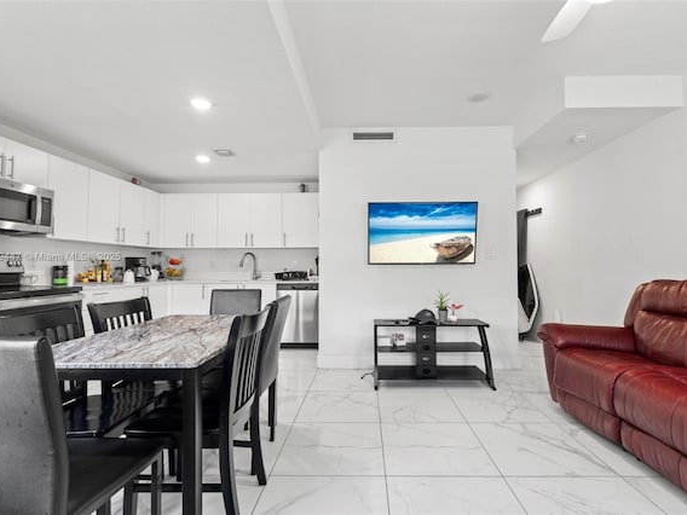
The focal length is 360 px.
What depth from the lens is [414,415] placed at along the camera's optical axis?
2.70 metres

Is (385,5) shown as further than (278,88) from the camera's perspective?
No

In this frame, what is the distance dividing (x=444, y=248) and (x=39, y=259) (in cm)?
419

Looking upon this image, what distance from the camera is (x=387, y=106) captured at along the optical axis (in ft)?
11.5

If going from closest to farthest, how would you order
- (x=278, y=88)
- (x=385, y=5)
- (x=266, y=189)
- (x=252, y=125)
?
(x=385, y=5) < (x=278, y=88) < (x=252, y=125) < (x=266, y=189)

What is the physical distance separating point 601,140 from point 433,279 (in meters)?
2.19

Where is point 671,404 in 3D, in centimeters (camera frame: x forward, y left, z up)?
(166, -154, -69)

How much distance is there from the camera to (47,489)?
2.93 feet

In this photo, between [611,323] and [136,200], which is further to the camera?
[136,200]

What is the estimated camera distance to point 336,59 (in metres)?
2.71

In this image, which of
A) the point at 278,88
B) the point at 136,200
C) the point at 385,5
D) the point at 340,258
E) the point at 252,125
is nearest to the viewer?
the point at 385,5

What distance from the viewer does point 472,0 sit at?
210 centimetres

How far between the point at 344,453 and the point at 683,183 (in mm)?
3308

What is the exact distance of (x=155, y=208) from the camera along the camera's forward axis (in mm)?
5266

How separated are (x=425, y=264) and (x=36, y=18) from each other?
3445mm

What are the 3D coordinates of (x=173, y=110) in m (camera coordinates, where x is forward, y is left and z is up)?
(3.06, 1.41, 1.22)

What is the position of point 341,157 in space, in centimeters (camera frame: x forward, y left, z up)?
(403, 2, 110)

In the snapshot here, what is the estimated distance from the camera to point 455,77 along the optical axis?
2963 millimetres

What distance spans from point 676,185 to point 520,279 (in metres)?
2.86

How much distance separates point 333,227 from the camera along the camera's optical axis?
4.02 m

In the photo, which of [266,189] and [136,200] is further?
[266,189]

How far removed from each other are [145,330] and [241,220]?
3.58 m

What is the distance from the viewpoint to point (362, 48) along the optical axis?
257 cm
